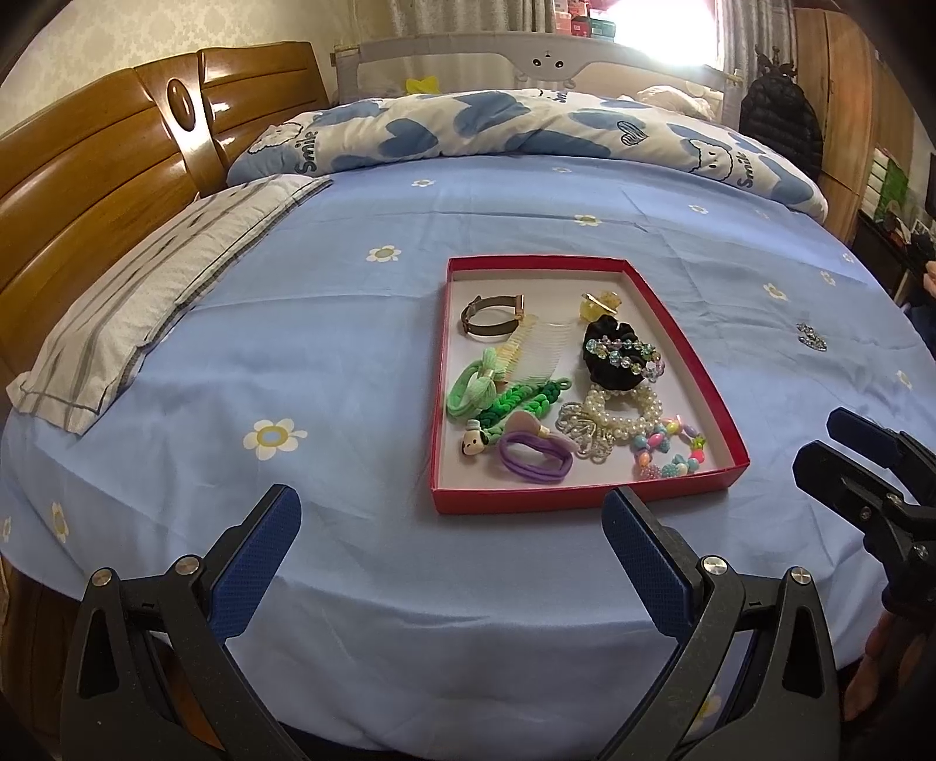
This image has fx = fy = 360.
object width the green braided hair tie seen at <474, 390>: 48 millimeters.
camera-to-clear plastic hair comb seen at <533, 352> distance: 303 millimeters.
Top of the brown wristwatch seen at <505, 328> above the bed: 20 millimeters.
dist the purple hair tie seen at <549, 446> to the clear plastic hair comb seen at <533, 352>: 112 millimeters.
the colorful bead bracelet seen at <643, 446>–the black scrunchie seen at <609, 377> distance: 57 millimeters.
